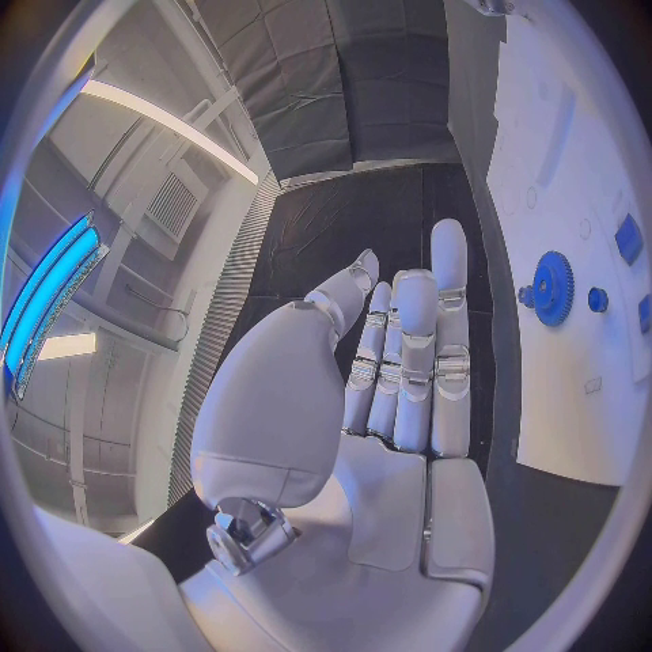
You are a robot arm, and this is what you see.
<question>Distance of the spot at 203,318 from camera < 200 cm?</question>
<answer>Yes.</answer>
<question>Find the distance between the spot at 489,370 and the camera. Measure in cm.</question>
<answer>57.8 cm.</answer>
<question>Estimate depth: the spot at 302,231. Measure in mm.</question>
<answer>1075 mm.</answer>
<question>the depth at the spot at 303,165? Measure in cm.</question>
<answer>118.1 cm.</answer>
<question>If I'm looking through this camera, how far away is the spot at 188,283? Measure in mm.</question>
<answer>1392 mm.</answer>
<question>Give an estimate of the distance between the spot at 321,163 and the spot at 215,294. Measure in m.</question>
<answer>1.114 m.</answer>
